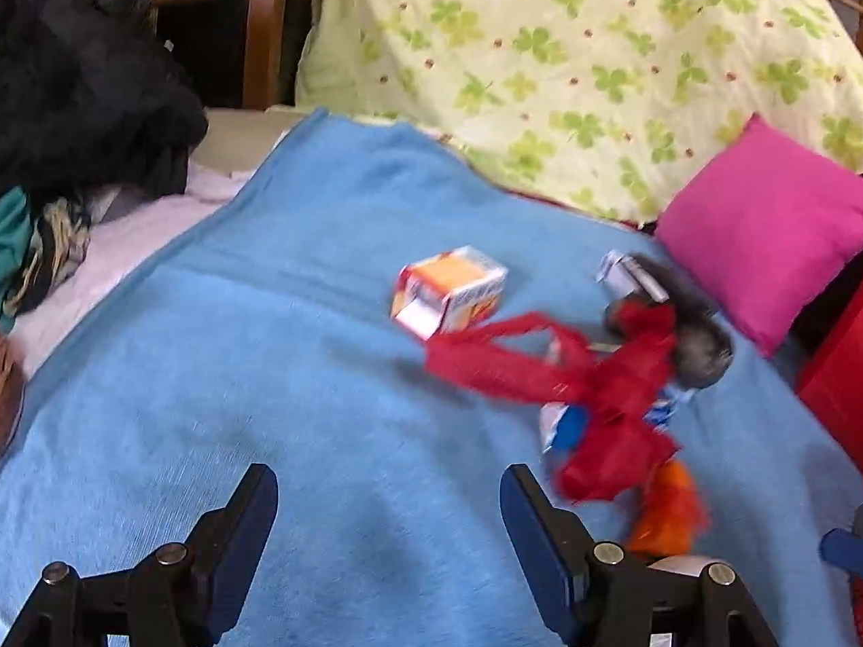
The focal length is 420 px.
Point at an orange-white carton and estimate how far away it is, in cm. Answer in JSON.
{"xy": [450, 297], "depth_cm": 29.6}
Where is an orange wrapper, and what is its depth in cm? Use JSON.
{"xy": [667, 510], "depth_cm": 18.7}
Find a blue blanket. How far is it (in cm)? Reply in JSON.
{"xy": [265, 387], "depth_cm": 25.9}
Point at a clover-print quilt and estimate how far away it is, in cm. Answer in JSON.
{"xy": [577, 41], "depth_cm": 68.9}
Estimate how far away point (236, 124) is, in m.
0.656
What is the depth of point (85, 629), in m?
0.053
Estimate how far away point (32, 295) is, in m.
0.298
